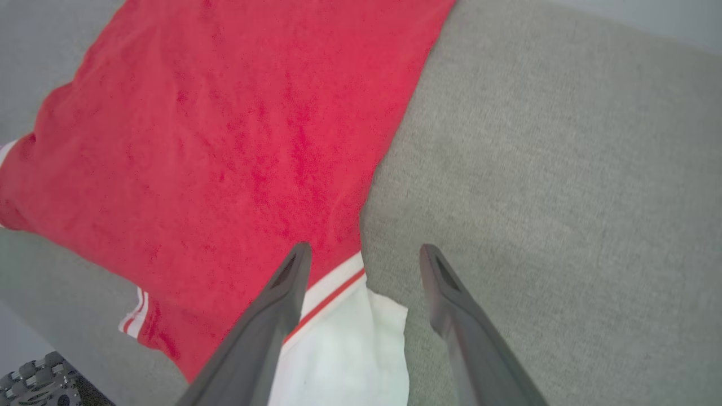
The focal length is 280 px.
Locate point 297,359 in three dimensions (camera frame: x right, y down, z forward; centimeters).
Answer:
(-3.9, 9.7, 17.3)

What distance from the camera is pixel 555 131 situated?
8.04 inches

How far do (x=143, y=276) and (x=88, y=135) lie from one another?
0.497ft

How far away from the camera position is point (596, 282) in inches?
6.97

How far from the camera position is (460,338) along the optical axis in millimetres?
70

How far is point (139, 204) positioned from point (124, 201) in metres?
0.014

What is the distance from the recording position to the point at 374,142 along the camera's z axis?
21.2cm

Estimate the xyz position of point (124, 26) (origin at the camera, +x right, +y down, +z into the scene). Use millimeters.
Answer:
(-247, -183, 281)

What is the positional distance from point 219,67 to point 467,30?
0.717 feet

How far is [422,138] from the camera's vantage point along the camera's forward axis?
21.0cm

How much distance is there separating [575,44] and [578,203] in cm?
14.3

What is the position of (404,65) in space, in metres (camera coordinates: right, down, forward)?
(0.036, -0.111, 0.228)

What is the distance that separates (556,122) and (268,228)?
227 millimetres

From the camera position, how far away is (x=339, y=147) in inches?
8.41

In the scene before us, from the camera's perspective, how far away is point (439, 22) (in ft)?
0.779

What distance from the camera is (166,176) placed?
229 millimetres

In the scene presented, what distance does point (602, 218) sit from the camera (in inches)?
7.33

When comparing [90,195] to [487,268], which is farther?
[90,195]

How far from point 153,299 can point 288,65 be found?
0.215m
